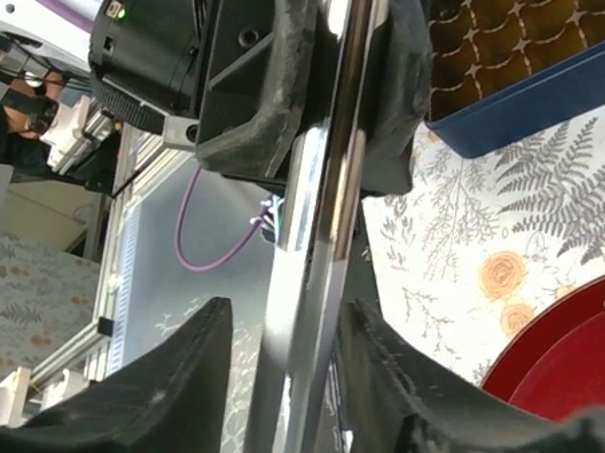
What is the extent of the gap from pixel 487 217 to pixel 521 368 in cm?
13.6

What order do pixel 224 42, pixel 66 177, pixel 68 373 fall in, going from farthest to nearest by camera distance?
1. pixel 66 177
2. pixel 68 373
3. pixel 224 42

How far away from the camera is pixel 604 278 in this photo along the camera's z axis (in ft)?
1.193

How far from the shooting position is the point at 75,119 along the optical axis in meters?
1.476

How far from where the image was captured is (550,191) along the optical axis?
44.7 cm

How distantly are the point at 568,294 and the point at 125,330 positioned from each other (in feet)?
2.241

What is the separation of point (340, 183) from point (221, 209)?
706 millimetres

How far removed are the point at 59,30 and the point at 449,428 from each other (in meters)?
0.336

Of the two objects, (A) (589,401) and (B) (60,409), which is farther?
(A) (589,401)

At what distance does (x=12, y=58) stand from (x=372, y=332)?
34.64 inches

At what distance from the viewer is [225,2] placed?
17.5 cm

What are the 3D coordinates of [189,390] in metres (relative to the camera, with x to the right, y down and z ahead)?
(-0.017, 0.025, 0.087)

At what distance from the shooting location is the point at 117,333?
2.940 ft

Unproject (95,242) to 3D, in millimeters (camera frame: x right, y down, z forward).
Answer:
(-1055, 83, 2924)

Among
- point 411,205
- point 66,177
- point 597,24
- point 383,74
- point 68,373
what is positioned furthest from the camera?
point 66,177

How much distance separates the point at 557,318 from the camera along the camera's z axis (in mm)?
382

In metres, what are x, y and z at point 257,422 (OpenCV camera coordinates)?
(-0.010, 0.042, 0.124)

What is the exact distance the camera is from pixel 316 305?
0.400ft

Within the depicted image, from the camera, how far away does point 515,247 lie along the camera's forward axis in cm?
44.9

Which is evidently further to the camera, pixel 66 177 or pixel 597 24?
pixel 66 177

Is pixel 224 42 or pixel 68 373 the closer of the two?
pixel 224 42

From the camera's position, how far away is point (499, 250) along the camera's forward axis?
459 millimetres

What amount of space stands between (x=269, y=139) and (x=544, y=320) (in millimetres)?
309
